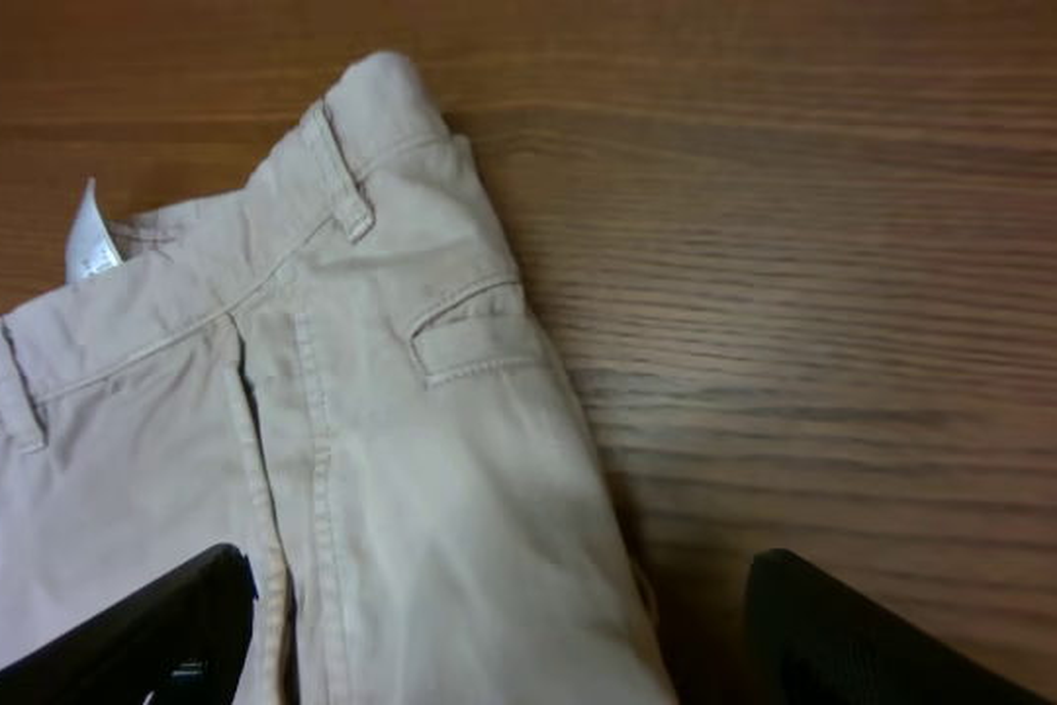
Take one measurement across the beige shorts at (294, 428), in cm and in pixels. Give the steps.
Physical size ≈ 18.2 cm
Edge pixels: (294, 130), (294, 664)
Size in pixels = 664 - 130 = 534 px
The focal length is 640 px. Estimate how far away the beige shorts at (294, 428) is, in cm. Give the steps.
Depth = focal length · physical size / size in pixels = 640 · 18.2 / 534 = 21.8 cm
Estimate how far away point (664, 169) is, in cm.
23.7
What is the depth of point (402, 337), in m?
0.197
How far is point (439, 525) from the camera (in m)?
0.174
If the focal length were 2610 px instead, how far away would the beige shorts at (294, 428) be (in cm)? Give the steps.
Depth = focal length · physical size / size in pixels = 2610 · 18.2 / 534 = 89.0 cm
